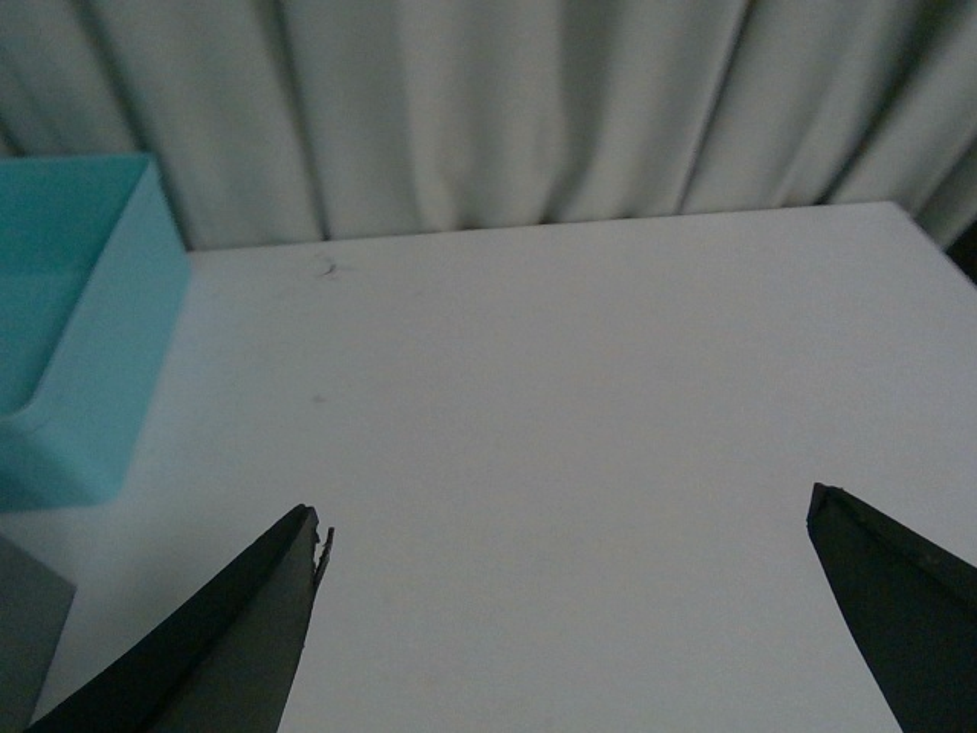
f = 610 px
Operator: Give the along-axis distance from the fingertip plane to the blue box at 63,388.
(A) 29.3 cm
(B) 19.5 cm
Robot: B
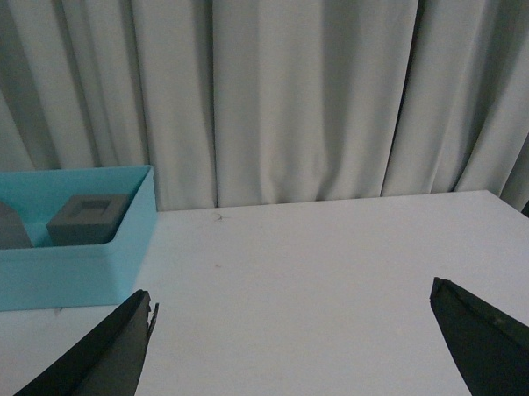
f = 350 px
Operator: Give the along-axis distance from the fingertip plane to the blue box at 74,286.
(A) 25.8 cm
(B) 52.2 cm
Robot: A
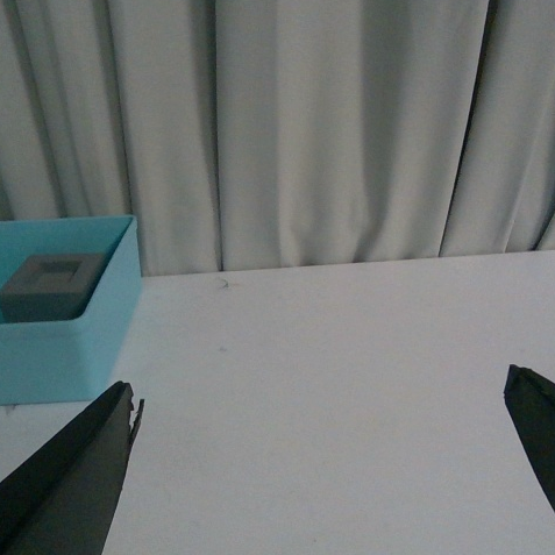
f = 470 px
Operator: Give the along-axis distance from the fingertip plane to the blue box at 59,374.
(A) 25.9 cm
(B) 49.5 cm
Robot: A
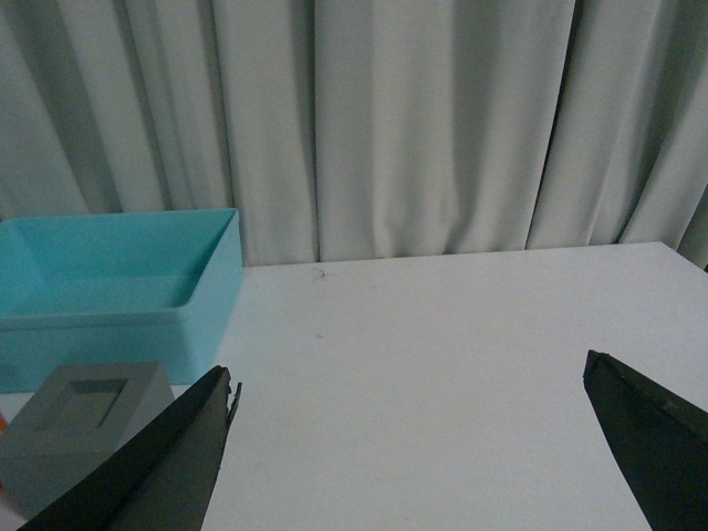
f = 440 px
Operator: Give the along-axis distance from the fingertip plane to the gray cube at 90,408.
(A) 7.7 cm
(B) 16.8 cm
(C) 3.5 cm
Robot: B
